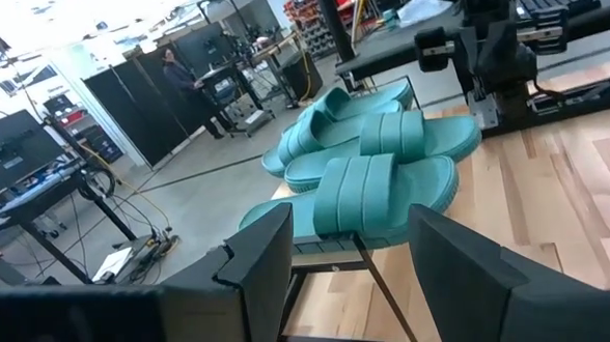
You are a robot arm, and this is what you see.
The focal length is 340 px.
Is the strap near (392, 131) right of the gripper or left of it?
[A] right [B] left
A
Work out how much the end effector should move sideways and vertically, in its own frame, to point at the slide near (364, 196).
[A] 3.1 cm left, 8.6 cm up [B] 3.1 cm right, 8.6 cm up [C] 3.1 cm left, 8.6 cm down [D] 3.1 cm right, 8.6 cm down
D
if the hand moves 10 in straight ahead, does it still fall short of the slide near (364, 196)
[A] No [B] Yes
A
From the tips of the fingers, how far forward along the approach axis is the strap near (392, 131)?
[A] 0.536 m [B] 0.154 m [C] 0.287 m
C
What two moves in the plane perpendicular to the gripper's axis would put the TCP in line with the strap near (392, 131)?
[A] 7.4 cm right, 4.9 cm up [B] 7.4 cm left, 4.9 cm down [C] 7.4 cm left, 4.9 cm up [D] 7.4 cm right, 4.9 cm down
D
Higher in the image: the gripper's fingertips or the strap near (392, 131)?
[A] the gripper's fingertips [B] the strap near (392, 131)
B
